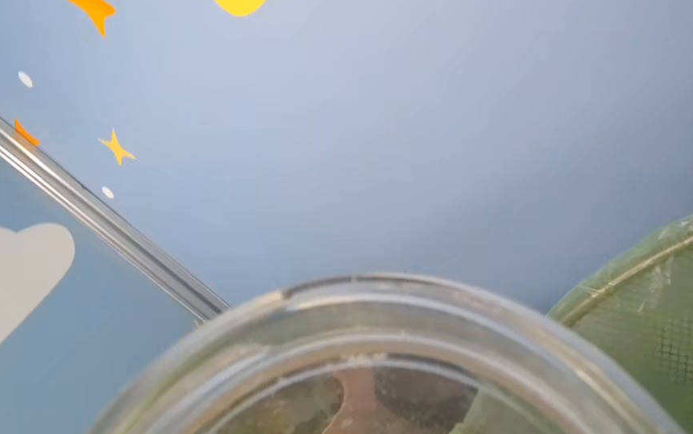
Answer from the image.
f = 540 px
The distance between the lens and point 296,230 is 25.6 in.
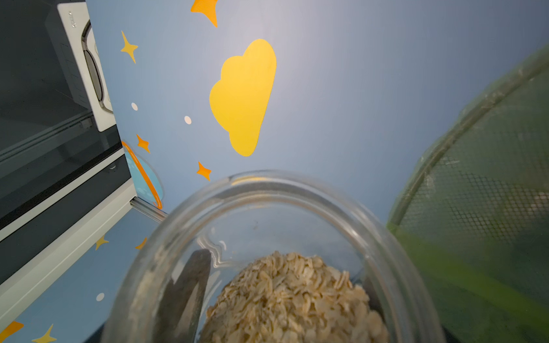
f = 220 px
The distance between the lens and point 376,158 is 16.7 in.
